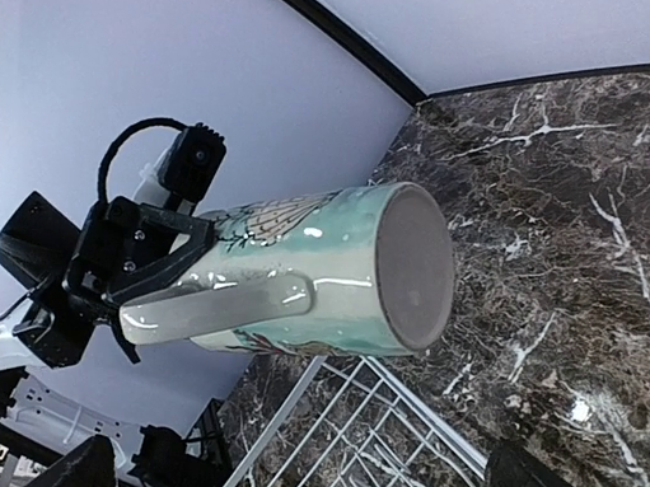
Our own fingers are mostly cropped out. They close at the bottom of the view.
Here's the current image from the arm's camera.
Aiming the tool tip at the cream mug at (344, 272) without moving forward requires 0.016 metres to the right and 0.007 metres up.
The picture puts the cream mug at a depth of 0.168 metres.
